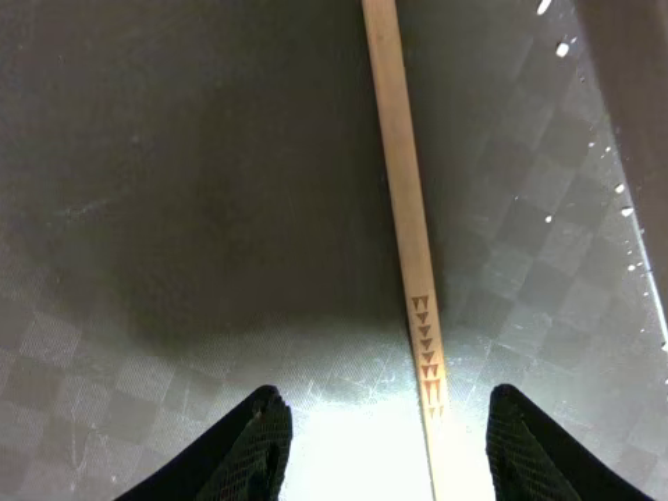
The dark brown serving tray at (x=141, y=166) lies at roughly 0.115 m from the camera.
The image puts the point at (x=330, y=54) at a depth of 0.110 m.
The image puts the point at (x=280, y=57) at a depth of 0.110 m.
In camera coordinates, the point at (x=625, y=345) has a depth of 0.117 m.
In the real scene, the point at (x=625, y=345) and the dark brown serving tray at (x=141, y=166) are separated by 0.135 m, point to point.
From the viewpoint of this photo, the point at (x=567, y=29) is 0.107 m away.
The range from the camera to the point at (x=521, y=383) is 0.119 m.
